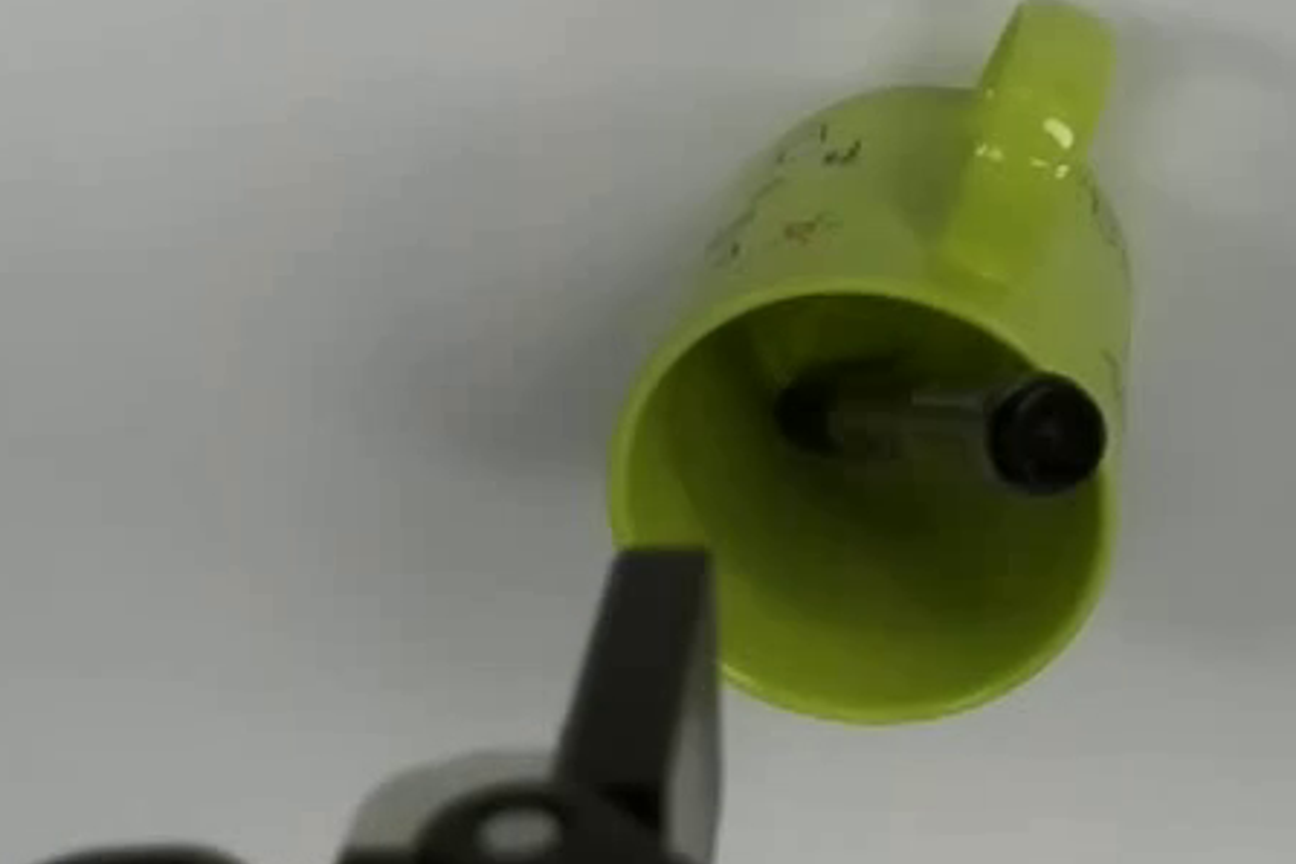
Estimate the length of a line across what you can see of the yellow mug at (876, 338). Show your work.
Actual size ≈ 12.0 cm
Edge pixels: (839, 720), (902, 88)
Size in the image = √((902 - 839)² + (720 - 88)²) = 635 px
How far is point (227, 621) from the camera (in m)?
0.506
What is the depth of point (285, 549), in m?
0.494
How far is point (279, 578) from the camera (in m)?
0.498
